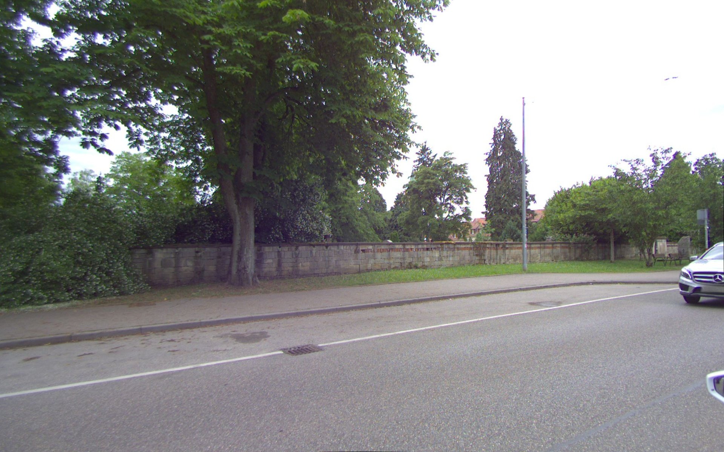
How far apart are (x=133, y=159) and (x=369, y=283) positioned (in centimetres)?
5523

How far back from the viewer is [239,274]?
464 inches

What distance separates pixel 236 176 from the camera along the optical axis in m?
12.2

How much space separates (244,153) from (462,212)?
168 ft

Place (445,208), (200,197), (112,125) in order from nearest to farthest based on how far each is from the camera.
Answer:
(112,125) < (200,197) < (445,208)

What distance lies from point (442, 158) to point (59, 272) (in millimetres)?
50941

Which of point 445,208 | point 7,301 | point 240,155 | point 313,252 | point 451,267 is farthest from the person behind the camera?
point 445,208

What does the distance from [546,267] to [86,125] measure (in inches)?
742

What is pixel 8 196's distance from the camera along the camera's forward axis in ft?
43.9

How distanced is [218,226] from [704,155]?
1230 inches

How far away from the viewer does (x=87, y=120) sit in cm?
1022

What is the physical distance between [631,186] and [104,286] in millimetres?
24232

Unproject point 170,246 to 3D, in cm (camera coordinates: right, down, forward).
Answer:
(-660, 59, 1259)

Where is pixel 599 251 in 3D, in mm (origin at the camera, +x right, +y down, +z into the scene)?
(18916, 1723, 29871)

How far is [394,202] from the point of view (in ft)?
235

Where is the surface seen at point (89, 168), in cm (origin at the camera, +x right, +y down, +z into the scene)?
(-5179, -1095, 6976)

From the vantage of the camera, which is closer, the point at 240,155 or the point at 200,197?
the point at 240,155

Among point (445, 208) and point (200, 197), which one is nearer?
point (200, 197)

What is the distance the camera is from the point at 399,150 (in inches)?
555

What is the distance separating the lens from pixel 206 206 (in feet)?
48.3

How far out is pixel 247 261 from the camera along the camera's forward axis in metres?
11.9

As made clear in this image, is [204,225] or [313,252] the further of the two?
[313,252]

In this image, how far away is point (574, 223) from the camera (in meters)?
25.8
